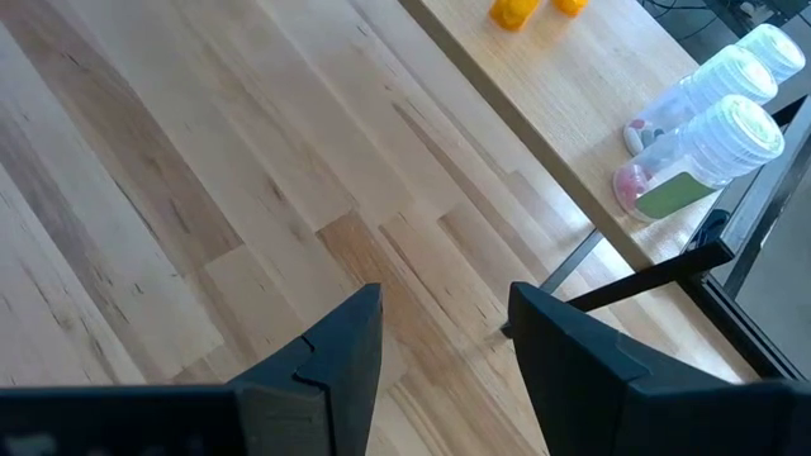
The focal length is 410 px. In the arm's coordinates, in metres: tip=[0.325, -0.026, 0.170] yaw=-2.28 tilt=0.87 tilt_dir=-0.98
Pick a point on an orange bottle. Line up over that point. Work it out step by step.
Orange bottle: pixel (508, 18)
Spot straight below the gripper: (341, 378)
Offset right in the image ≈ 0.056 m
Offset up in the image ≈ 0.181 m
Image right, in the arm's axes = (cos(yaw), sin(yaw)) = (cos(-2.28), sin(-2.28)) = (-0.651, -0.759)
Image up, in the arm's axes = (-sin(yaw), cos(yaw)) = (0.759, -0.651)
Move = offset right × image right + offset up × image up = 0.056 × (-0.651, -0.759) + 0.181 × (0.759, -0.651) = (0.101, -0.160) m
Target = tip + move = (0.325, -0.026) + (0.101, -0.160) = (0.426, -0.186) m
Distance to move = √(0.101² + (-0.160)²) = 0.189 m
Lined up to begin with (within 0.02 m)? 0.189 ≥ 0.02, so no
